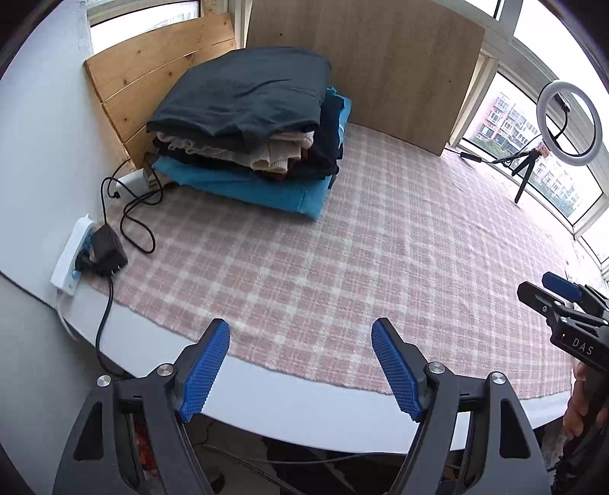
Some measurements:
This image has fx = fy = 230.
Which is closer to the camera if you compare the pink-and-white checked cloth near <342, 259> and the tall wooden board near <380, 72>?
Answer: the pink-and-white checked cloth
Find the depth of the surface at <276, 112>. Give it in cm.
Answer: 23.3 centimetres
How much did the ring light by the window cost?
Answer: I can't tell what the ring light cost from a photo.
Say the depth of the surface at <285, 114>. Give it in cm.
Answer: 23.3 centimetres
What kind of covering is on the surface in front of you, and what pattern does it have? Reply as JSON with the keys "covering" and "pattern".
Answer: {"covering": "cloth", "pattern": "checked"}
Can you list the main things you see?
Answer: Folded fabrics, wooden boards, ring light on a tripod, power strip, cables, cloth-covered table, windows, grippers
